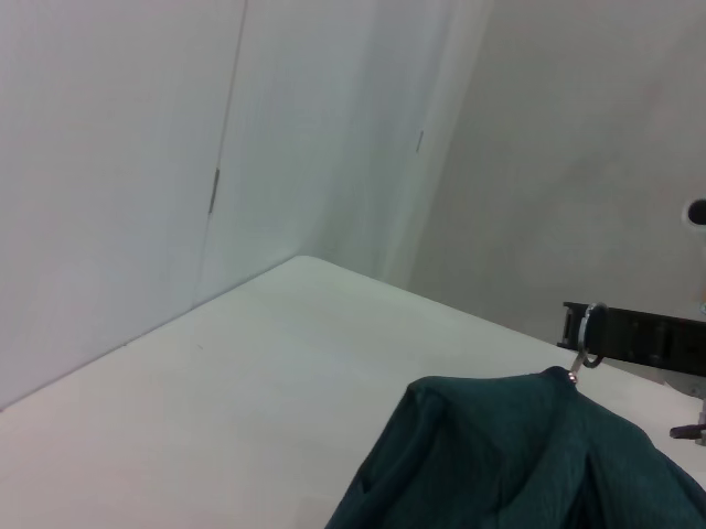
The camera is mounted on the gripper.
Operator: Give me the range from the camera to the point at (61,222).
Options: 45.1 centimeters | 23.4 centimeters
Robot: 45.1 centimeters
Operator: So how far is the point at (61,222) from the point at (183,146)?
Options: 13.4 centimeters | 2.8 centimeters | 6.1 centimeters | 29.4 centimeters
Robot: 13.4 centimeters
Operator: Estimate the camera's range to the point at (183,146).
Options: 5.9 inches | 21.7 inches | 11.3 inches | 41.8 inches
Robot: 21.7 inches
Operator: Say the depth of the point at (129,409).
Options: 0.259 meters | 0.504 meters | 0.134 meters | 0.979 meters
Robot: 0.504 meters
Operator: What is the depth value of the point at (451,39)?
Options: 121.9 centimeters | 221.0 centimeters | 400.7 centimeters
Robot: 121.9 centimeters
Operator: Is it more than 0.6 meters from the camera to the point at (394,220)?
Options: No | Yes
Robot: Yes
